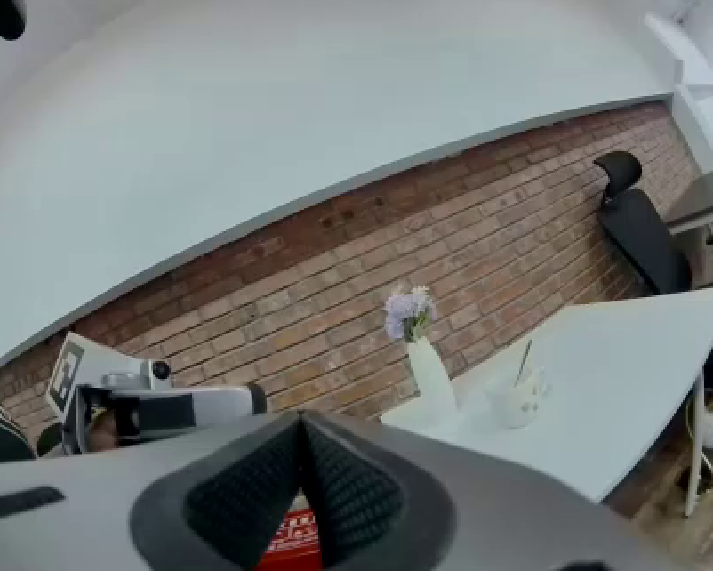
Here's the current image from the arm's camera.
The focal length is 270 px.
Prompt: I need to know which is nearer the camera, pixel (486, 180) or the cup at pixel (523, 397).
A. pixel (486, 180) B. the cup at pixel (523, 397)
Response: B

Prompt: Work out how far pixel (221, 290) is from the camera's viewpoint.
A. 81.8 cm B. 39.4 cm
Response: A

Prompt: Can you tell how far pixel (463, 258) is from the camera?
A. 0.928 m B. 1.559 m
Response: A

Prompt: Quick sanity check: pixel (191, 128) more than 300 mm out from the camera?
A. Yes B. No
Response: A

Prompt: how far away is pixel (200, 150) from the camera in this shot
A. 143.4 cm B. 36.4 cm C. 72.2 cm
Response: C

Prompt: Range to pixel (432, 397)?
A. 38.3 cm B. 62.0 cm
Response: B

